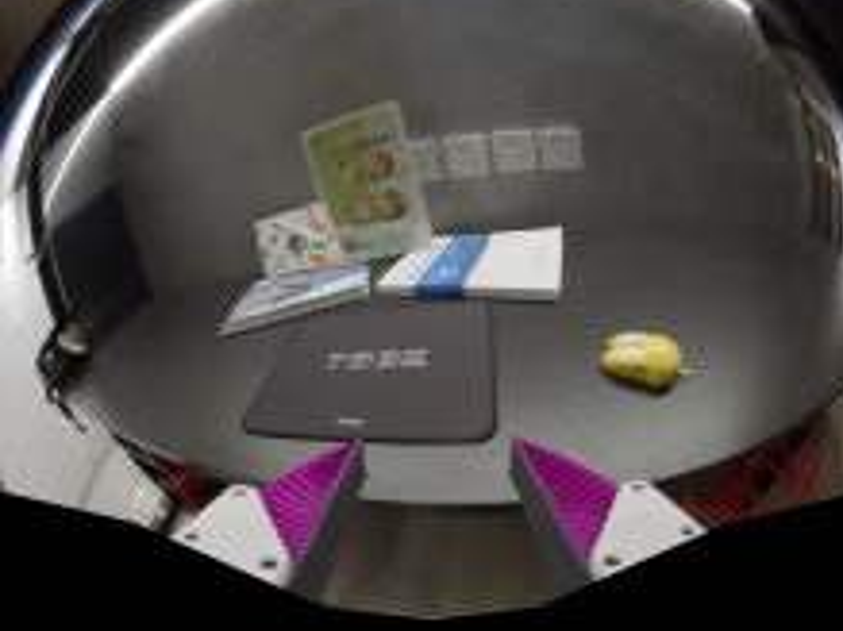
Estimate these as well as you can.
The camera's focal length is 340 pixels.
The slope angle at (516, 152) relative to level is 88°.
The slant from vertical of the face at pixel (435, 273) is 89°.
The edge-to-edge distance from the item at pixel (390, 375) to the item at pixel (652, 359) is 115 mm.
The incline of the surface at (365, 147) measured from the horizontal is 90°.
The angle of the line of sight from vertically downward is 60°.
